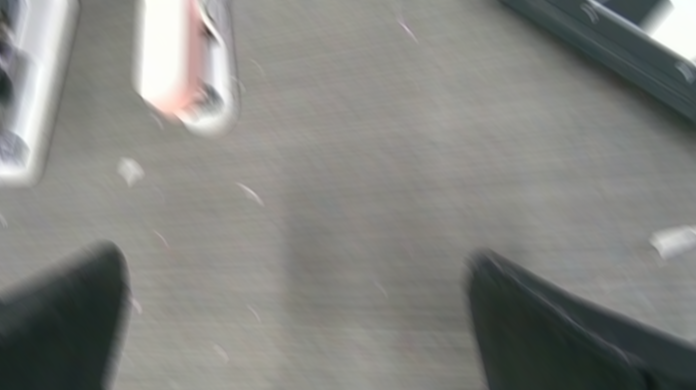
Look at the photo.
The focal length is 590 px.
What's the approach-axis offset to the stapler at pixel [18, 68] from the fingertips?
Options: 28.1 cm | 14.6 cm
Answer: 14.6 cm
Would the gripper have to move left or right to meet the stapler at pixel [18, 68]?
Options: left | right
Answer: left
